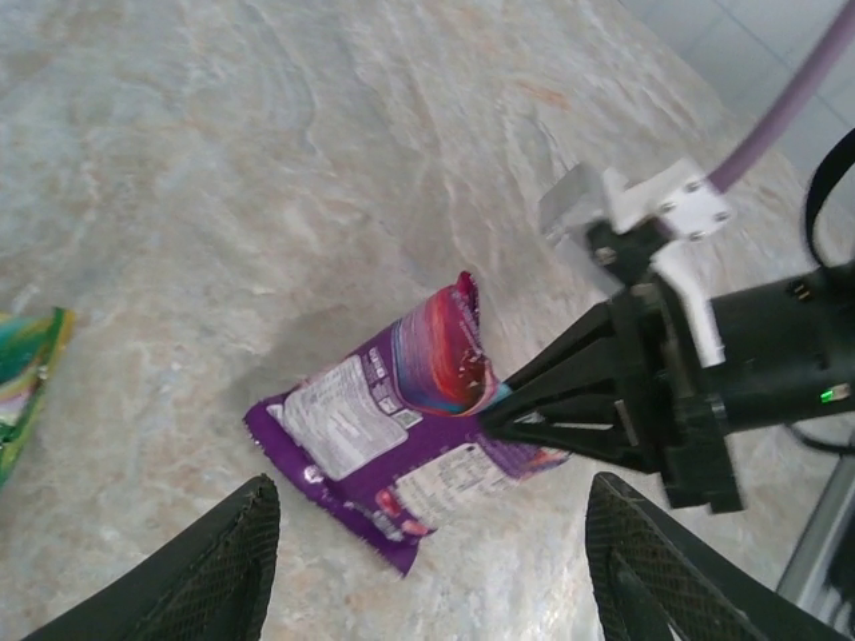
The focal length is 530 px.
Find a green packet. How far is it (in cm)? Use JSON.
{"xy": [34, 343], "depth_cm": 29.1}
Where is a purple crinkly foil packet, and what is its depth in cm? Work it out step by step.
Pixel: (378, 437)
Edge pixels: (357, 349), (459, 508)
Span in pixels = √((459 - 357)² + (508 - 349)²) = 189 px
Physical span ≈ 10.2 cm
Depth = focal length × physical span / span in pixels = 530 × 10.2 / 189 = 28.6 cm
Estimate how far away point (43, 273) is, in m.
0.331
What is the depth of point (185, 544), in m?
0.068
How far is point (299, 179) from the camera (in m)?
0.397
